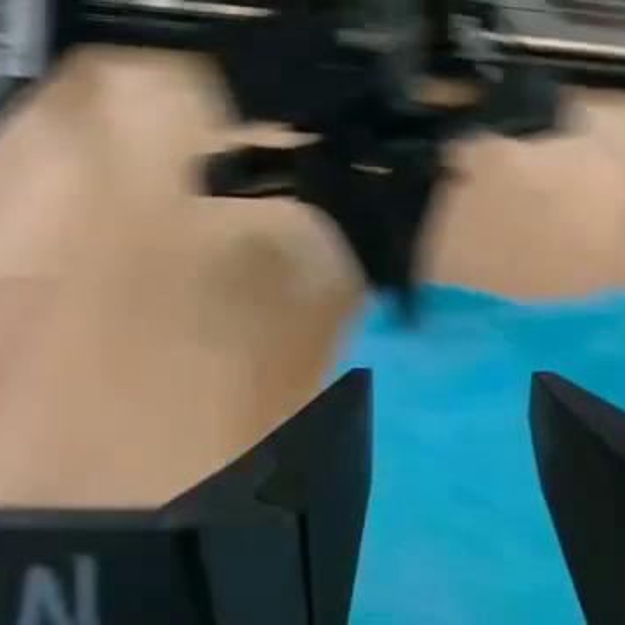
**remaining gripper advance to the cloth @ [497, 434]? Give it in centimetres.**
10.9 cm from the fingertips.

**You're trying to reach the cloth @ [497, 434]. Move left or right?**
Right, judging by the image.

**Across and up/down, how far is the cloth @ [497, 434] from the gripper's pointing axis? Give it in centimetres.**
It's 3.2 cm to the right and 7.6 cm down in the gripper's frame.

